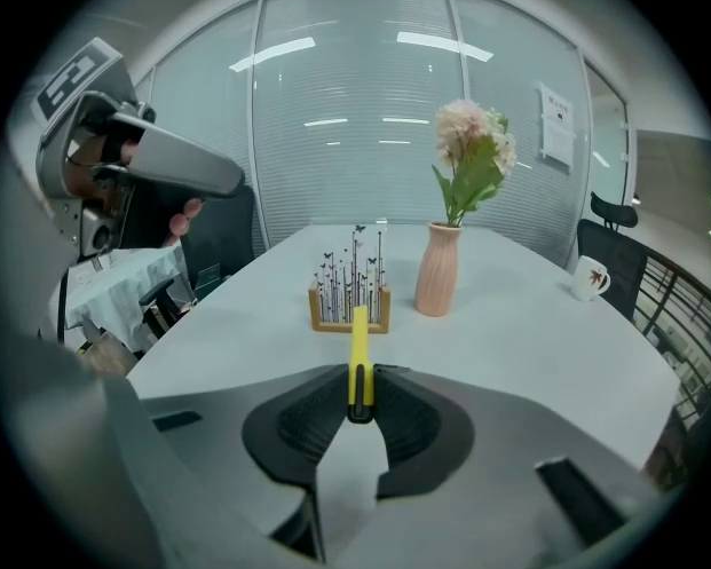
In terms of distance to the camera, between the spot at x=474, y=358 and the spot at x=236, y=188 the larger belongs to the spot at x=474, y=358.
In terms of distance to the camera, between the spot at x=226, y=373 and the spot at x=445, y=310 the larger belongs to the spot at x=445, y=310.
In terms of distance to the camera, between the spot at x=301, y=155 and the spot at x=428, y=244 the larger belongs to the spot at x=301, y=155.
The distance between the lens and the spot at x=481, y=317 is 235 millimetres.
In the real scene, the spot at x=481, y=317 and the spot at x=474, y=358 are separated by 89 millimetres, point to point.
